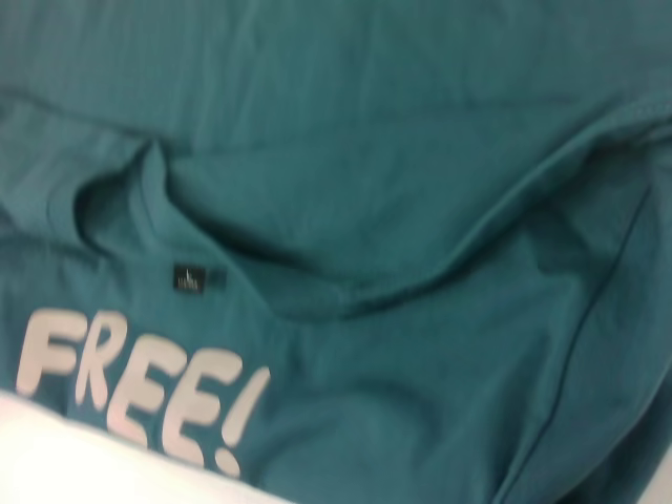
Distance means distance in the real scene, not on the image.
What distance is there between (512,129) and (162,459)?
22.5cm

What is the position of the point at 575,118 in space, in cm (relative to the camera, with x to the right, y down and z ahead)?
(8.6, -5.0, 23.6)

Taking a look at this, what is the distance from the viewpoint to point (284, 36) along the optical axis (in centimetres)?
31.0

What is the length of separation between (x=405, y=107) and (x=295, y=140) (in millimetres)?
55

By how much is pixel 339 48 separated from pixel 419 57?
0.041 metres

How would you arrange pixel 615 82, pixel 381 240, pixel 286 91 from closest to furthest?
1. pixel 615 82
2. pixel 381 240
3. pixel 286 91

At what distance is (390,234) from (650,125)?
4.05 inches

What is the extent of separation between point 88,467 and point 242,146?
0.191 meters

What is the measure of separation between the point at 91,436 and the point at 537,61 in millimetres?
289

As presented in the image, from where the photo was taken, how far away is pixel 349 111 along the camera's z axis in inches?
11.22

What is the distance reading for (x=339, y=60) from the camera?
29.1cm

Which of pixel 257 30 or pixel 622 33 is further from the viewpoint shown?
pixel 257 30

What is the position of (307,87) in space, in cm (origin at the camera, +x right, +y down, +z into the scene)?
(-1.7, -7.8, 29.8)

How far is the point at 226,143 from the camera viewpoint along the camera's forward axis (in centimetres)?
31.9

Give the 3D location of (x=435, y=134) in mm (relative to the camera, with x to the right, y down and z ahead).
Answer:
(38, -49, 261)

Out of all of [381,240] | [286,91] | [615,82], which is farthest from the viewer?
[286,91]

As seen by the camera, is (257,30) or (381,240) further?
(257,30)

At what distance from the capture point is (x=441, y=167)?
25.7 cm

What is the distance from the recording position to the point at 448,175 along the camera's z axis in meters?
0.254

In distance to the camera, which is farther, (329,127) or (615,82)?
(329,127)

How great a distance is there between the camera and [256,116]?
31.1 cm

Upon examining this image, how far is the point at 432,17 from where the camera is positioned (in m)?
0.272

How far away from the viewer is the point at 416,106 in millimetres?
270
